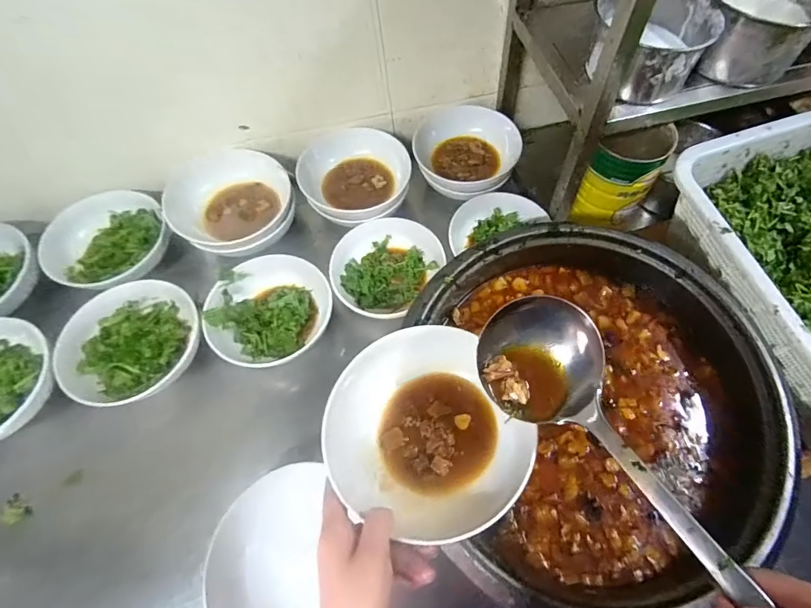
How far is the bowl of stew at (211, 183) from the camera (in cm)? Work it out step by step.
Opposite edges: (161, 202), (294, 202)
Physical size ~ 22.5 cm
Size in the image = 294 - 161 = 133 px
Focal length ~ 430 px
Distance from the camera = focal length * physical size / size in the image = 430 * 22.5 / 133 = 72.7 cm
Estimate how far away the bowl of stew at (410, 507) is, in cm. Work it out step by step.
Opposite edges: (432, 325), (431, 546)
Physical size ~ 21.3 cm
Size in the image = sqrt((432 - 431)**2 + (546 - 325)**2) = 221 px
Distance from the camera = focal length * physical size / size in the image = 430 * 21.3 / 221 = 41.4 cm
